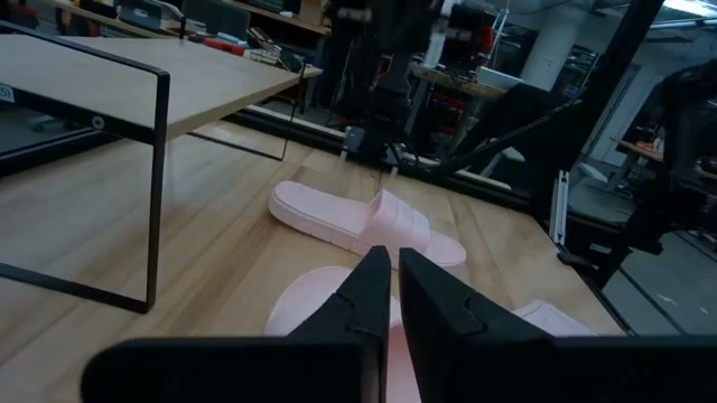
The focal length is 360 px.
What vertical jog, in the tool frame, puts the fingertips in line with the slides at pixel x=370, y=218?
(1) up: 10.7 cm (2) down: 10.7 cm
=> 2
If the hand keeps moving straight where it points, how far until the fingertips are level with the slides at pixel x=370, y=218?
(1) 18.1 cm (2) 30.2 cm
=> 2
